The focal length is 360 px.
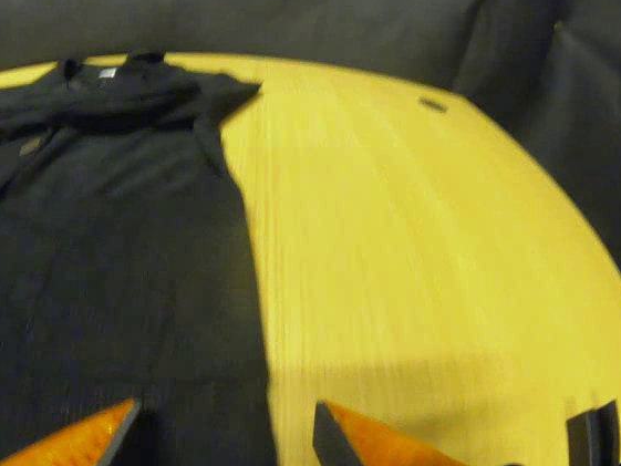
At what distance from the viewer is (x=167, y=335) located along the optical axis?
164 mm

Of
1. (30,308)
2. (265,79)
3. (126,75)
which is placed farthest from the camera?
(265,79)

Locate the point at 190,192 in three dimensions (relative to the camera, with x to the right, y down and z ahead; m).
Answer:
(-0.084, -0.036, 0.253)

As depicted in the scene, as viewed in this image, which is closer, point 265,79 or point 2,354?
point 2,354

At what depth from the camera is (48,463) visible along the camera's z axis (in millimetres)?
65

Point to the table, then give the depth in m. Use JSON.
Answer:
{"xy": [427, 285], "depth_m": 0.241}

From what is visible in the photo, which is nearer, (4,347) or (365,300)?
(4,347)

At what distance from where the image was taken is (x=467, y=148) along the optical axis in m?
0.480

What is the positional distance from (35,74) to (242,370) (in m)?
0.795

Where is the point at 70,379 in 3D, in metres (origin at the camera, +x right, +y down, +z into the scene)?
(-0.111, 0.075, 0.131)

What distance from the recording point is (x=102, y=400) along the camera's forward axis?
0.419 feet

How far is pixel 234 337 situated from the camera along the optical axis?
0.566 feet

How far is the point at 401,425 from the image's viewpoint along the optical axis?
0.517 ft

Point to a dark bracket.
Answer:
[604,438]

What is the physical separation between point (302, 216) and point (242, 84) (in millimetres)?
277

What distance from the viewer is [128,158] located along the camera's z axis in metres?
0.272

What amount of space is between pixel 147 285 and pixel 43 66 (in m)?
0.796

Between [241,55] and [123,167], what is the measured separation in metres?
0.564

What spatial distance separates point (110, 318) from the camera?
0.531ft
